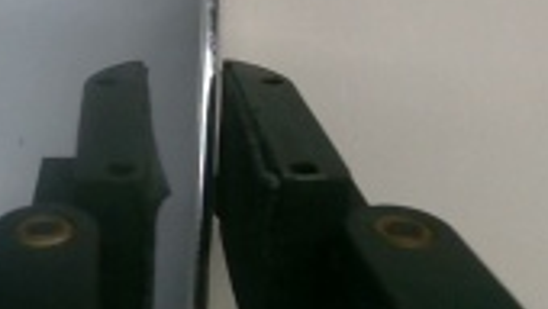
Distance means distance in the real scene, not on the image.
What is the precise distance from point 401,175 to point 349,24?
0.04m

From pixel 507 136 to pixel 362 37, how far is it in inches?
1.43

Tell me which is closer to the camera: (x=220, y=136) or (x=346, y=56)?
(x=220, y=136)

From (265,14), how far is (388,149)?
1.46 inches

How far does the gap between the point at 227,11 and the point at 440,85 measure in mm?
48

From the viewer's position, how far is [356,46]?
15.5 cm

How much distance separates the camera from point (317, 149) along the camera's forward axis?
8.4 centimetres

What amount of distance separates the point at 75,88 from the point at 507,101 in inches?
3.68

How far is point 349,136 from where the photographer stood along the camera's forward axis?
0.478 feet

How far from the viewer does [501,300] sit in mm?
68

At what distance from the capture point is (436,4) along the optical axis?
0.17 m

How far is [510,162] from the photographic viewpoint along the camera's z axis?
0.16 m

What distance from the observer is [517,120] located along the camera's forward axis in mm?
164

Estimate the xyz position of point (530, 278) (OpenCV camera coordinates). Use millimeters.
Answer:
(48, 23, 152)

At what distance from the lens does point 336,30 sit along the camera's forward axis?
155 millimetres

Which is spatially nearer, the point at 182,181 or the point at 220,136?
the point at 220,136

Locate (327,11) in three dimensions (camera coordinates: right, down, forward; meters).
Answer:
(0.011, -0.031, 0.156)

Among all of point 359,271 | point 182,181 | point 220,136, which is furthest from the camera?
point 182,181

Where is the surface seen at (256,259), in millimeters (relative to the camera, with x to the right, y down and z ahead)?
(-2, 12, 84)

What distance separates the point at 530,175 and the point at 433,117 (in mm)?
27

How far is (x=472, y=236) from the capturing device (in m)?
0.15

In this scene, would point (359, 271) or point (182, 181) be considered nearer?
point (359, 271)

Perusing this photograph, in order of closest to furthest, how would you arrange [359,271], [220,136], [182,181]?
[359,271], [220,136], [182,181]
